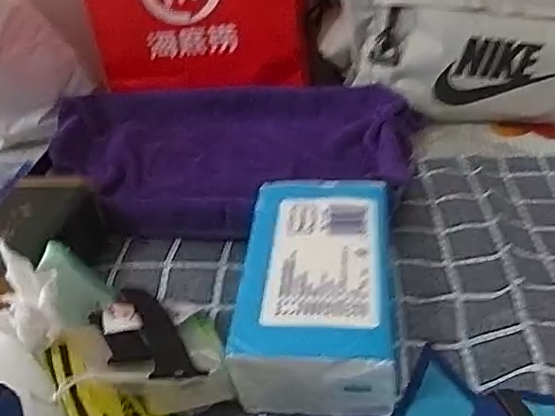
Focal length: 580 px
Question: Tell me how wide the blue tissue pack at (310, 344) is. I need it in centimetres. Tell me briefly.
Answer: Approximately 8.9 centimeters.

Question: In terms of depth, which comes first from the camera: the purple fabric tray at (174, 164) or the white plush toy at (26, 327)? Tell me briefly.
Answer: The white plush toy is the nearer one.

